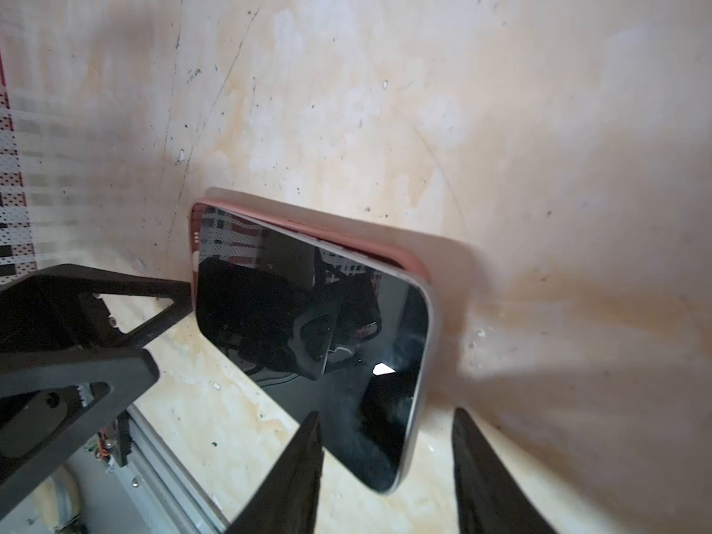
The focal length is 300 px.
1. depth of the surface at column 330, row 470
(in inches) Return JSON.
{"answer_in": 6.1}
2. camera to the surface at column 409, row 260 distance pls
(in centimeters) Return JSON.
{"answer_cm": 10.4}
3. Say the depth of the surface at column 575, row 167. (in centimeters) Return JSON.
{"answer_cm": 7.2}
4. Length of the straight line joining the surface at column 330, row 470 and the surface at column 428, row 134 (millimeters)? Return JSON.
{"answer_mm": 153}
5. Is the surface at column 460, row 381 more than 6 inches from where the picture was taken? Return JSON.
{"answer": false}
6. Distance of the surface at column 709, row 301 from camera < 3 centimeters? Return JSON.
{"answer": false}
